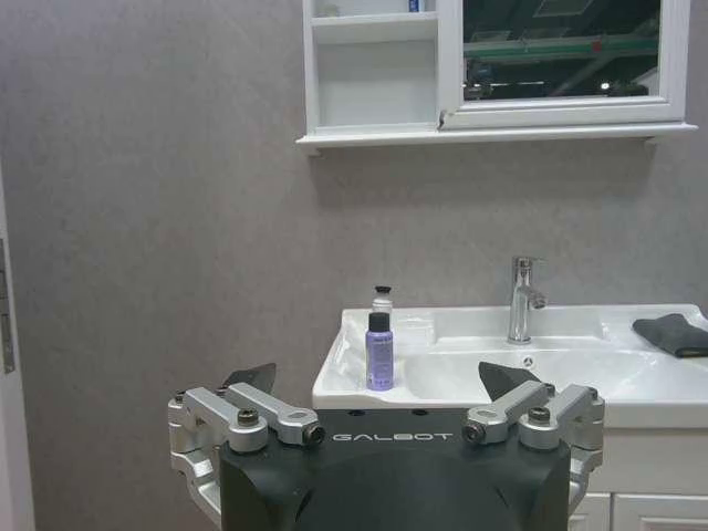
farther from lens, pixel [383, 310] or pixel [274, 146] ... Pixel [274, 146]
pixel [155, 125] camera distance ... 103.1 centimetres
Distance (pixel [169, 302], pixel [299, 181]) ... 44.3 centimetres
sensor-to-pixel [299, 181] distance ... 101.8 centimetres
Euclidean distance pixel [383, 310] to pixel [155, 125] ... 71.8 centimetres
depth at pixel [129, 333] ... 108.8 centimetres
